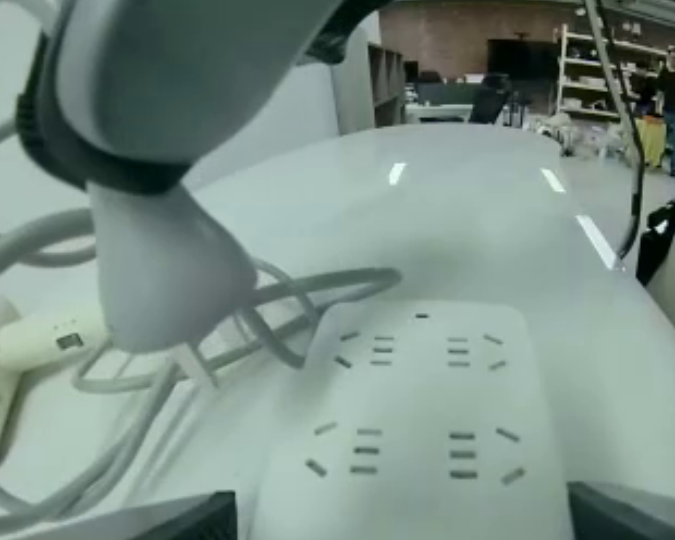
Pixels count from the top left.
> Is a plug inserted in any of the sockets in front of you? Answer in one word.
No
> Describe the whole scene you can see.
A white power strip with several empty sockets sits on a glossy white table, with dark gripper tips at the bottom edge of the view. To the left, a large pale rounded object with a dark band hangs over looping grey cables. In the background there is a room with a brick wall, shelves, a dark screen and a person at the right edge.
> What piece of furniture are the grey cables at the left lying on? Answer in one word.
Table
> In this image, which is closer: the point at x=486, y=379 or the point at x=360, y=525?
The point at x=360, y=525, by the look of it.
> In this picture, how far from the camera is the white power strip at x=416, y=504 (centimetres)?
Looks like 7.1 centimeters.
